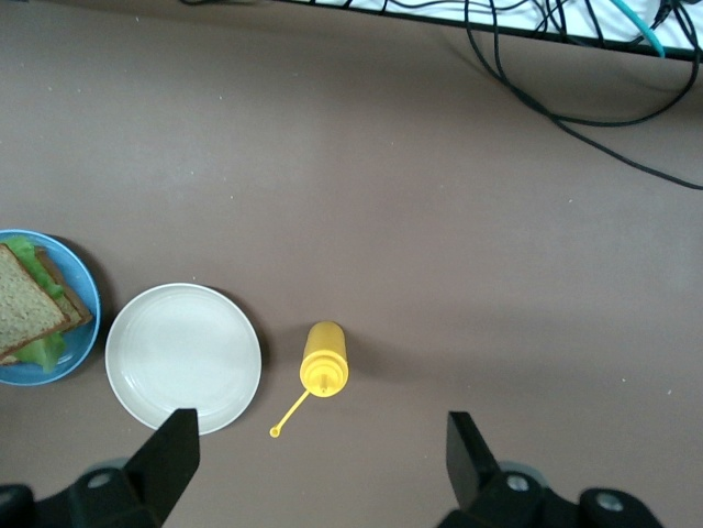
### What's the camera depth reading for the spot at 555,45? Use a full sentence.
The spot at 555,45 has a depth from the camera of 20.5 in.

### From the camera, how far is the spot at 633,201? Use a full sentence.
The depth of the spot at 633,201 is 21.3 in.

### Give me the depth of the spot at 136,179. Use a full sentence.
In this image, the depth of the spot at 136,179 is roughly 21.2 in.

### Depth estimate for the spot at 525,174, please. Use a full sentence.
From where the picture was taken, the spot at 525,174 is about 21.1 in away.

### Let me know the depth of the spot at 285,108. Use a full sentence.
The camera sees the spot at 285,108 at a depth of 20.8 in.

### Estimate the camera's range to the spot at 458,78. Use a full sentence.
The camera is separated from the spot at 458,78 by 20.7 in.

